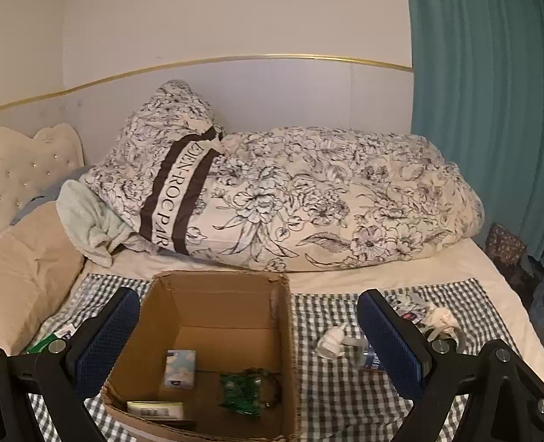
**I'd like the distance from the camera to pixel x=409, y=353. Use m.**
0.069

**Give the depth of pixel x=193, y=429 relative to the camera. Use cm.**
30.1

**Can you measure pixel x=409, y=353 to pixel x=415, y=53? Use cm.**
146.6

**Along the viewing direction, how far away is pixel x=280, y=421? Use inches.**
12.8

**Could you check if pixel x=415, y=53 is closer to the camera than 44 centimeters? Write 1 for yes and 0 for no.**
0

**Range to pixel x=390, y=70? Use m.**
1.058

